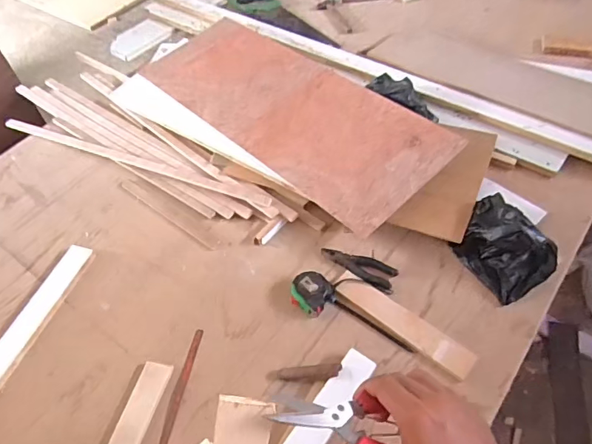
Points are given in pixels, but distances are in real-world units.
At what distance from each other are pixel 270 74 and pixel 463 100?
47.0 centimetres

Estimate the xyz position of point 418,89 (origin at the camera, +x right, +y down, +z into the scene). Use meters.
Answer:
(0.294, -0.318, 1.158)

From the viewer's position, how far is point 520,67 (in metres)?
1.258

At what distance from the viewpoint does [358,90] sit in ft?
3.657

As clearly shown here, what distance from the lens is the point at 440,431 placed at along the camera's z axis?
393 millimetres

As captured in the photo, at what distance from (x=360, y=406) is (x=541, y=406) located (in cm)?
126.1

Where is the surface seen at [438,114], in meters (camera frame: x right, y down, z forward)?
(0.329, -0.249, 1.114)

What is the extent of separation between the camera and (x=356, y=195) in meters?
0.939

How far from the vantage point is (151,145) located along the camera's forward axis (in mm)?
1175

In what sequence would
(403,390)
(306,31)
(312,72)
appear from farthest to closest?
(306,31)
(312,72)
(403,390)

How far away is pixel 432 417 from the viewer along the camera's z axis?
40.0 cm

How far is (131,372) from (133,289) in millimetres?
166

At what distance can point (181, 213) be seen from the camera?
1.036 m

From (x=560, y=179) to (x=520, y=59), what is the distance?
436mm

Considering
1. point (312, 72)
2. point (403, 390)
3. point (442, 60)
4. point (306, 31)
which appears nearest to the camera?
point (403, 390)

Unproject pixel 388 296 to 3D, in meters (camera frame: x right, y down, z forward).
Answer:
(0.168, 0.135, 0.875)

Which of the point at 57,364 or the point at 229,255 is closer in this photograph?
the point at 57,364

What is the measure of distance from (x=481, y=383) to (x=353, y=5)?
1.218m

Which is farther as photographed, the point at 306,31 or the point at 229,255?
the point at 306,31

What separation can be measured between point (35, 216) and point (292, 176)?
0.587 m

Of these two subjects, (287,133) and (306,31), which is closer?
(287,133)

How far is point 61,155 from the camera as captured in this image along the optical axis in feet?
3.904

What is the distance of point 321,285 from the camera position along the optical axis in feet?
2.805
